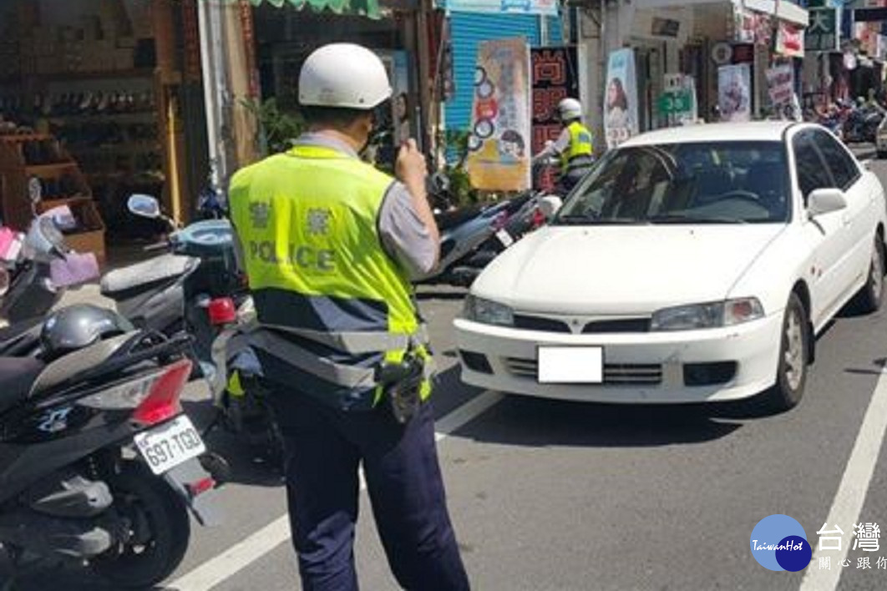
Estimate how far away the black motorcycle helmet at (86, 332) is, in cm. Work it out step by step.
Endpoints: (41, 349), (127, 319)
True size ≈ 31.7 cm
Size in pixels = √((127 − 41)² + (349 − 319)²) = 91 px
Focal length ≈ 1120 px
Distance from the camera = focal length × true size / size in pixels = 1120 × 31.7 / 91 = 390.2 cm
